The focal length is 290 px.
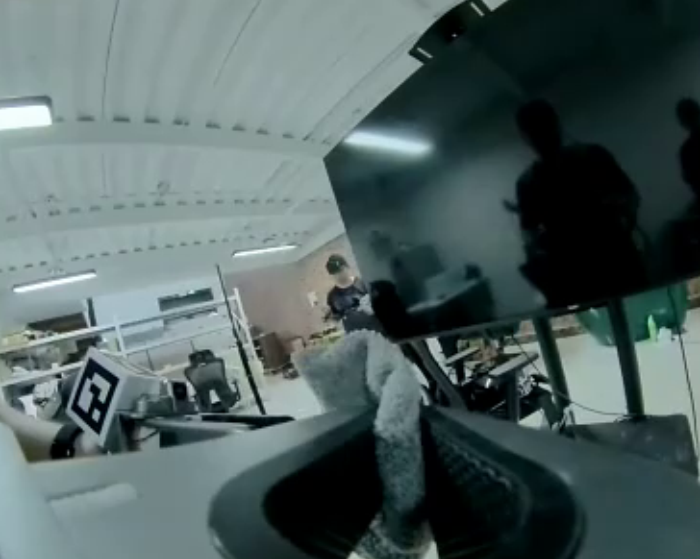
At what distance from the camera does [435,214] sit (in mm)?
729

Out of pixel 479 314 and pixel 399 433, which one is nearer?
pixel 399 433

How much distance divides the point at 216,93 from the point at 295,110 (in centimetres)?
72.0

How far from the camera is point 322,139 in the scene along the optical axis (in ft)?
9.900

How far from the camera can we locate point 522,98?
486mm

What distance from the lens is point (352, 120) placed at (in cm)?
277.7

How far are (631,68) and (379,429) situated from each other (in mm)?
704

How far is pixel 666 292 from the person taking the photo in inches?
63.65

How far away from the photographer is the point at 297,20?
1.492m

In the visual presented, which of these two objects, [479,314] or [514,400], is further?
[514,400]

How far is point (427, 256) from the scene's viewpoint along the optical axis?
0.777 metres

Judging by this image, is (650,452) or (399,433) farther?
(650,452)

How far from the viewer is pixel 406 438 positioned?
9.1 cm

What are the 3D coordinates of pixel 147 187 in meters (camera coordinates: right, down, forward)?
(-2.190, -0.934, 2.806)

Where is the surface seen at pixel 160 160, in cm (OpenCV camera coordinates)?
(-183.0, -108.2, 248.0)

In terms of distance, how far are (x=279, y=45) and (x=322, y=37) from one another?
297 millimetres

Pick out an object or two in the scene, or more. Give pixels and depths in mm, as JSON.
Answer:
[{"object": "cloth", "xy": [383, 431], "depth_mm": 91}]

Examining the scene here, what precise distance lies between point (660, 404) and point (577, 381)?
2.573 feet
